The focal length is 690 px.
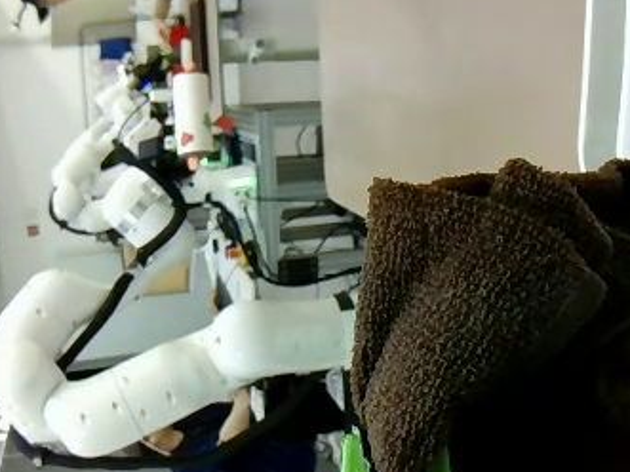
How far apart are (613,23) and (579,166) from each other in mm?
124

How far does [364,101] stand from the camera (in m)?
0.99

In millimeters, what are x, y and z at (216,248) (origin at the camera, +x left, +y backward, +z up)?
(457, -3194, -55)

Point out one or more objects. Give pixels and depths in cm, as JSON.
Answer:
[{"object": "dark brown cloth", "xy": [524, 353], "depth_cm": 11.7}]

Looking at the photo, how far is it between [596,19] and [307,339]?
0.66m

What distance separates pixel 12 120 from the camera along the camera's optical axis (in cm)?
583.9

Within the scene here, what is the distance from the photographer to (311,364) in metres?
1.00

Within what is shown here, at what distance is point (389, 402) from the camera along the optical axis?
4.70 inches

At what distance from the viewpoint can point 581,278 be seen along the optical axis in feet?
0.38

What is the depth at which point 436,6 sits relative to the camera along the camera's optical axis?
738 mm

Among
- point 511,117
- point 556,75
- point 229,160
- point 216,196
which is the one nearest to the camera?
point 556,75

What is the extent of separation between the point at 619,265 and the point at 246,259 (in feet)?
8.23

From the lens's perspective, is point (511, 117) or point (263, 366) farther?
point (263, 366)

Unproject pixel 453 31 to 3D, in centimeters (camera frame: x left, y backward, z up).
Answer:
(-14.4, -70.7, 21.8)

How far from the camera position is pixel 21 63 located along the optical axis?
5799mm

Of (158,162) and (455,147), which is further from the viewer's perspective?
(158,162)

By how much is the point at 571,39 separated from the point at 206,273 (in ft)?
10.22

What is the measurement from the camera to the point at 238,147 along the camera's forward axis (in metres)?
2.78
